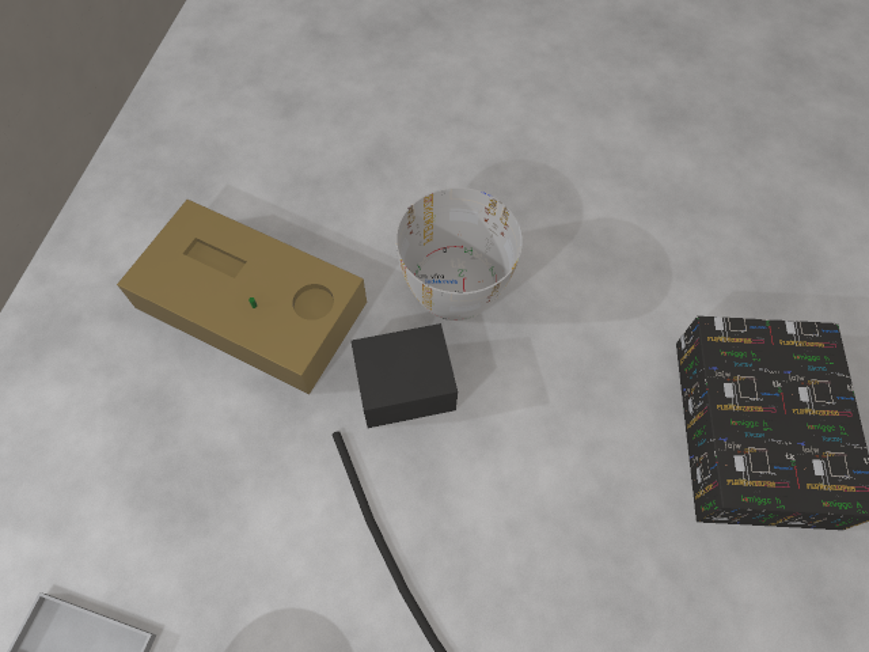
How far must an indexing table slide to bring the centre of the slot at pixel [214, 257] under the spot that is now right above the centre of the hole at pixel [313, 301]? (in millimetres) Approx. 87 millimeters
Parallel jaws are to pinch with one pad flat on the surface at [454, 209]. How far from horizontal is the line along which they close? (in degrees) Approx. 9°
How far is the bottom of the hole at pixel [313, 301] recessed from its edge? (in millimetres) Approx. 7 millimeters
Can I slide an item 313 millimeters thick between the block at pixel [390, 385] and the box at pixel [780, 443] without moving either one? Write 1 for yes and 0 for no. 0
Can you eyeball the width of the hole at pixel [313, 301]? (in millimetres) Approx. 31 millimeters
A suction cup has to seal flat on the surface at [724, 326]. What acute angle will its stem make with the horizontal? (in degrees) Approx. 90°
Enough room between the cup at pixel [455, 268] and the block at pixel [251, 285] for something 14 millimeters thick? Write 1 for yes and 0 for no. 1
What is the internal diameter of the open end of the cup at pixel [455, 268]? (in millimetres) Approx. 90 millimeters
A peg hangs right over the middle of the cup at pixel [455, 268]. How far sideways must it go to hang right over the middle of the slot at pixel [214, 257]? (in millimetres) Approx. 187 millimeters
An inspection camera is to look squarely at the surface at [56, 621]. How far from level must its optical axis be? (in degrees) Approx. 90°
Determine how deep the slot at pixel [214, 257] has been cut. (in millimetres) Approx. 6 millimeters
